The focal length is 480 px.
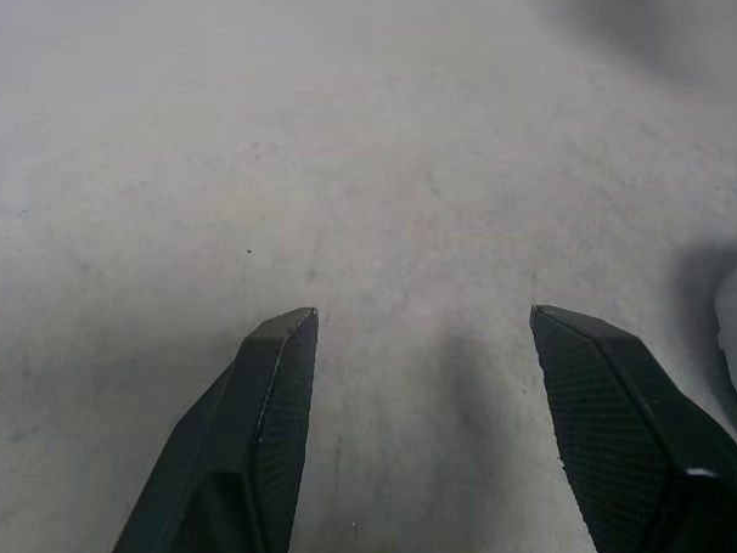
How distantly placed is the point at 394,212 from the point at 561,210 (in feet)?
0.200

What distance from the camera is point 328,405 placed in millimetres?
110

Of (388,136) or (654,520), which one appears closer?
(654,520)

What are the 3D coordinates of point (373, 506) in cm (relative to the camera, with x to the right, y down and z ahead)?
(0.1, 4.8, 9.9)

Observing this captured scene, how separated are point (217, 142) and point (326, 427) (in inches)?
4.06

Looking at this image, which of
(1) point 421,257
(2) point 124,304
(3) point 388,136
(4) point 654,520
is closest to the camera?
(4) point 654,520

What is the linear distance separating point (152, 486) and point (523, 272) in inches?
4.62

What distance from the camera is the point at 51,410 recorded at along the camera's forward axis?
102 mm

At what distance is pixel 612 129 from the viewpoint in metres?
0.205

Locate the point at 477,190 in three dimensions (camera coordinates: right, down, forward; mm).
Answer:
(38, -30, 166)

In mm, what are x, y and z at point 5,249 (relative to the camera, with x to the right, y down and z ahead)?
(-97, -7, 127)

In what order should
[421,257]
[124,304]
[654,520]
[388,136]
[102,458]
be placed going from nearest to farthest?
[654,520] < [102,458] < [124,304] < [421,257] < [388,136]

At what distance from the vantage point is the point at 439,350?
0.125m

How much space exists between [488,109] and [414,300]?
4.22 inches

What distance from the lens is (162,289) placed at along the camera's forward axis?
0.124 meters

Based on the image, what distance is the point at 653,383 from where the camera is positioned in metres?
0.068

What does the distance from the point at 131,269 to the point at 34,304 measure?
24 millimetres

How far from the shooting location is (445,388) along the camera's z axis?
4.65 inches

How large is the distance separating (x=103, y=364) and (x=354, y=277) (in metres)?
0.066

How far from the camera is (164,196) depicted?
143 mm

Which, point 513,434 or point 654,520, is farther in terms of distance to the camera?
point 513,434

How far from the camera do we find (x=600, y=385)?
7.3cm

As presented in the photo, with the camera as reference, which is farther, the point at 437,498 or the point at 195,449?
the point at 437,498
